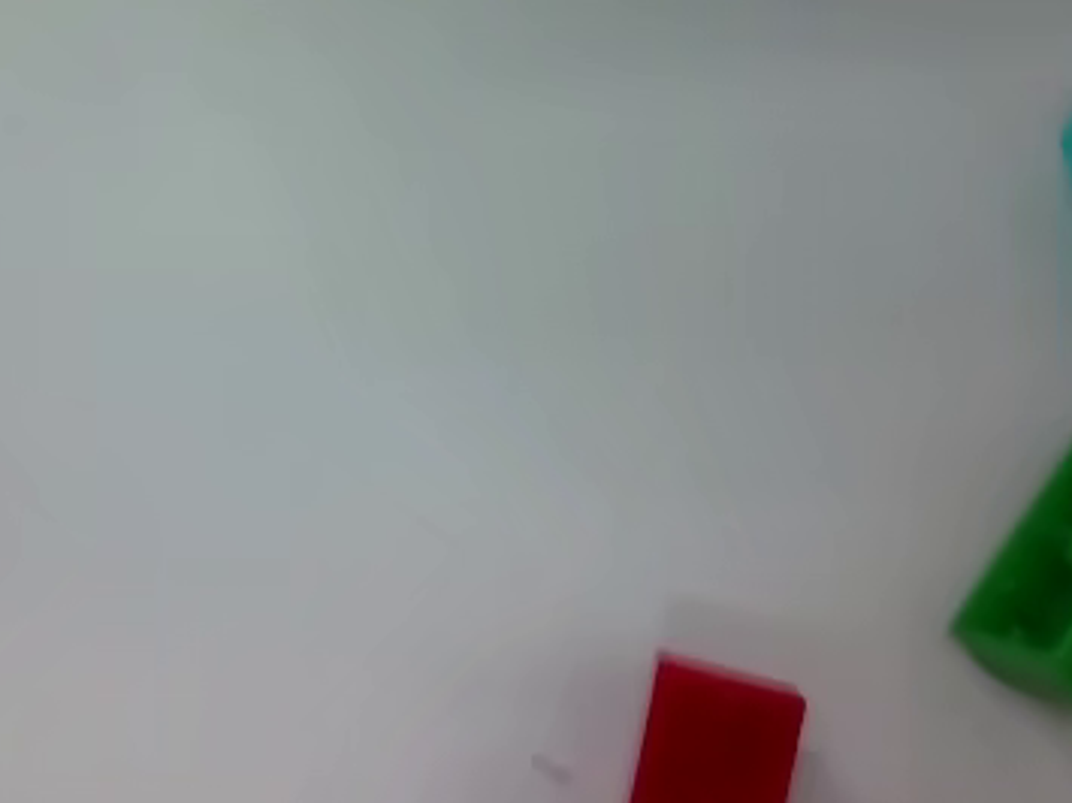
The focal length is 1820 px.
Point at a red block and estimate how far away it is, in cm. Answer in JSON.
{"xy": [714, 753], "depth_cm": 19.5}
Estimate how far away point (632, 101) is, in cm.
23.4
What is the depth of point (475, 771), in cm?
20.2
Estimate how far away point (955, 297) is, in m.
0.221
